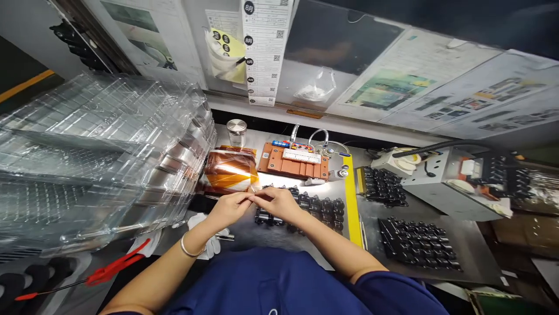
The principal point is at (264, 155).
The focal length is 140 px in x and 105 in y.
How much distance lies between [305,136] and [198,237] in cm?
62.3

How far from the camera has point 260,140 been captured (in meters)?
0.704

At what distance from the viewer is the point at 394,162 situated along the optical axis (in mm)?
656

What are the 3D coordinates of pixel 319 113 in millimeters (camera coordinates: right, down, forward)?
(214, -219, 538)

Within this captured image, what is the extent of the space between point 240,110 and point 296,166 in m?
0.387

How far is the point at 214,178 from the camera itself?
604 mm

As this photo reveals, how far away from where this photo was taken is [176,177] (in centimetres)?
34.4

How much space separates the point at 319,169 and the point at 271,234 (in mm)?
386

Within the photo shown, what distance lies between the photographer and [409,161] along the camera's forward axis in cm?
66.6

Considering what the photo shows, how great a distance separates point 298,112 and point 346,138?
0.549m

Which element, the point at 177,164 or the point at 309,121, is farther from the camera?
the point at 309,121

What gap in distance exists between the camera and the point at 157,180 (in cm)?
29.8

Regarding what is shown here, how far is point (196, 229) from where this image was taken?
0.270 m

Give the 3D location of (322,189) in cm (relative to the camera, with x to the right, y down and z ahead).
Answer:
(57.4, 45.5, 136.3)

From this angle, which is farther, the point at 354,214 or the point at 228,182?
the point at 354,214

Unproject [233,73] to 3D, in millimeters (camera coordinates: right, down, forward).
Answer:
(-86, -301, 381)

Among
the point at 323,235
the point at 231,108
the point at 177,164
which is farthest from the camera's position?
the point at 231,108

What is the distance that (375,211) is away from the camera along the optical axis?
0.633 metres

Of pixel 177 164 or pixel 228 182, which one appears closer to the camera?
pixel 177 164

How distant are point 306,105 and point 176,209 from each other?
618mm

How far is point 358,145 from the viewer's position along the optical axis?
0.808 metres

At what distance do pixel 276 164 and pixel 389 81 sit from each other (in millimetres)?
468

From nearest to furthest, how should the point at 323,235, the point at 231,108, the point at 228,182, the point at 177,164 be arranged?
the point at 323,235, the point at 177,164, the point at 228,182, the point at 231,108
